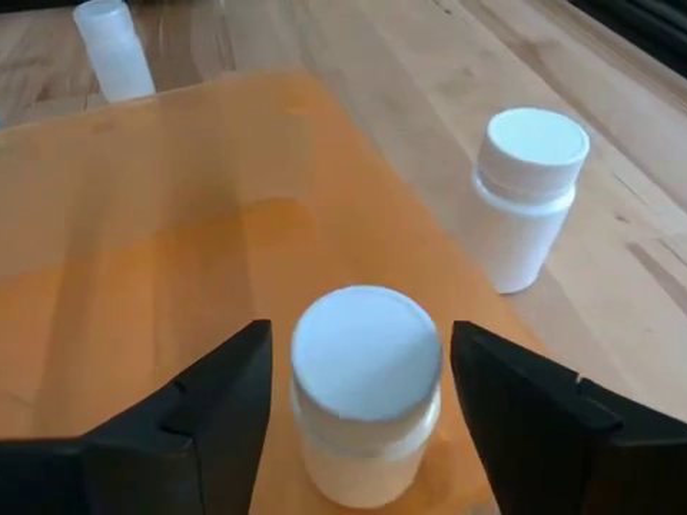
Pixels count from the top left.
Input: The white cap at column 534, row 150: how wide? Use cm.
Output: 3.2cm.
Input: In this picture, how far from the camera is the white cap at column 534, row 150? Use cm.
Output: 15.7cm.
